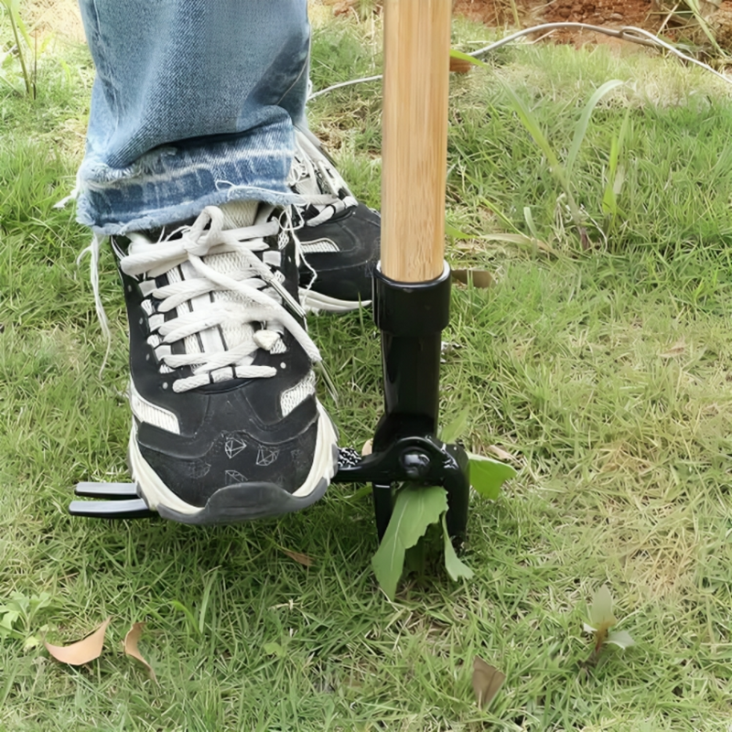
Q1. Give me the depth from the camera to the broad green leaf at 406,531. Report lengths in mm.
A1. 664 mm

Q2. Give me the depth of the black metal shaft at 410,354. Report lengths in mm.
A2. 654 mm

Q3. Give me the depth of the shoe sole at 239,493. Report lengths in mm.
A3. 642 mm

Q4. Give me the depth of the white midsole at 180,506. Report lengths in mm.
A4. 663 mm

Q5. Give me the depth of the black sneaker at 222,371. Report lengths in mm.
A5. 682 mm

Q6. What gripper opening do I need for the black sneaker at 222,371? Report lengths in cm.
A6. 10 cm

